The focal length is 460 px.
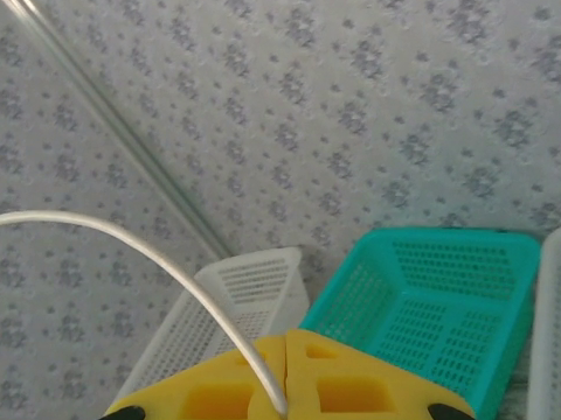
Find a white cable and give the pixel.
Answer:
(27, 216)

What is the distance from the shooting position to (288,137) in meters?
0.651

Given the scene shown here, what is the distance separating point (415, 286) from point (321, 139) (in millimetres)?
264

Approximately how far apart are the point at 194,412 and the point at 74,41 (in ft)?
2.631

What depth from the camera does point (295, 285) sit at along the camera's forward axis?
734 millimetres

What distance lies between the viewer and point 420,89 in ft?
1.639

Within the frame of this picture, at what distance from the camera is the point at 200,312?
0.874 m

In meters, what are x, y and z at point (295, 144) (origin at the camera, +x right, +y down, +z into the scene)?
(0.021, -0.095, 0.654)

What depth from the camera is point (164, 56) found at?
659 millimetres

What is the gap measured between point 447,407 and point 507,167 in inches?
20.25

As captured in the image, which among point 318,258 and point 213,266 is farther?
point 213,266

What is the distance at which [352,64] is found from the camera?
51.9 centimetres

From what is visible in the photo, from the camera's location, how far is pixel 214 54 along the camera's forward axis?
0.610 metres

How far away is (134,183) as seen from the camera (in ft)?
2.743

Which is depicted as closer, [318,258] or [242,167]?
[242,167]

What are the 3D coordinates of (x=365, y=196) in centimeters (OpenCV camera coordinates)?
(12.2, -2.0, 65.9)

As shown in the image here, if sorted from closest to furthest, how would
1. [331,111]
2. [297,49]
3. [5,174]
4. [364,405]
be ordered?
1. [364,405]
2. [297,49]
3. [331,111]
4. [5,174]

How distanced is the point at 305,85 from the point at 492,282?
0.345 metres
